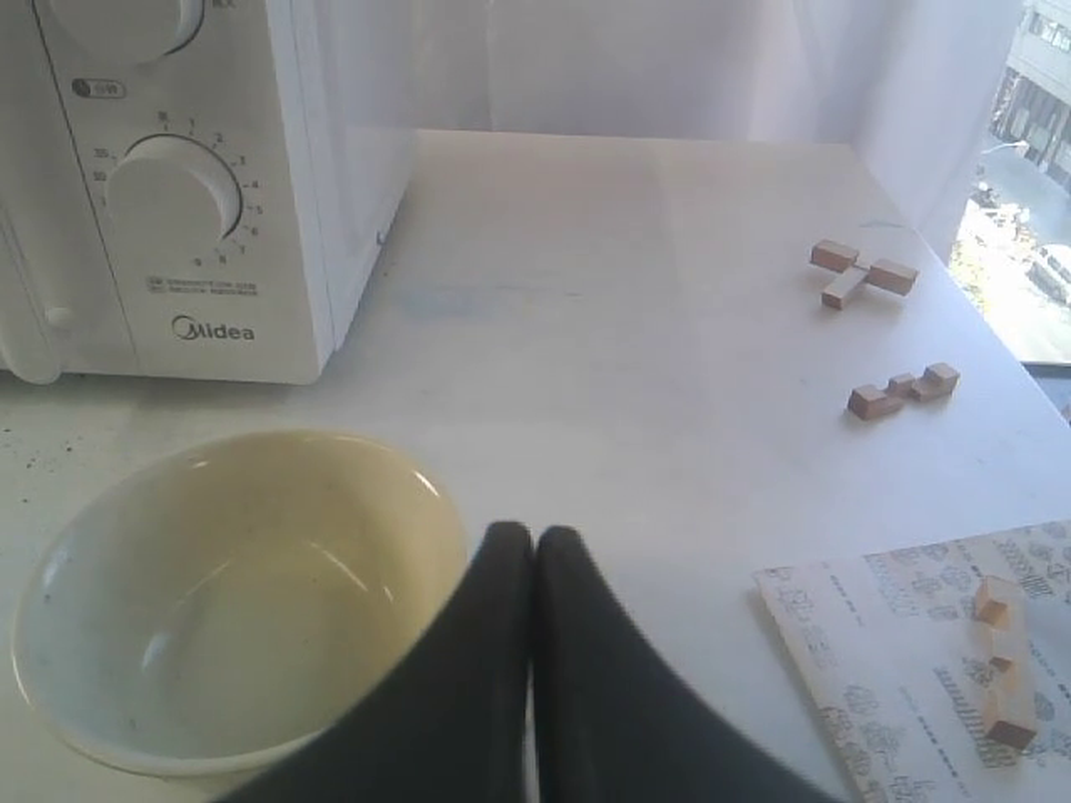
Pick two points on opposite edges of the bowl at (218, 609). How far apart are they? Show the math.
Actual size ≈ 12.4 cm
Opposite edges: (65, 740), (398, 451)
Size in the image = √((398 − 65)² + (740 − 451)²) = 441 px
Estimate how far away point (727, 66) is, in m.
0.709
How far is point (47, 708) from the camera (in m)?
0.209
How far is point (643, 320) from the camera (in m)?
0.463
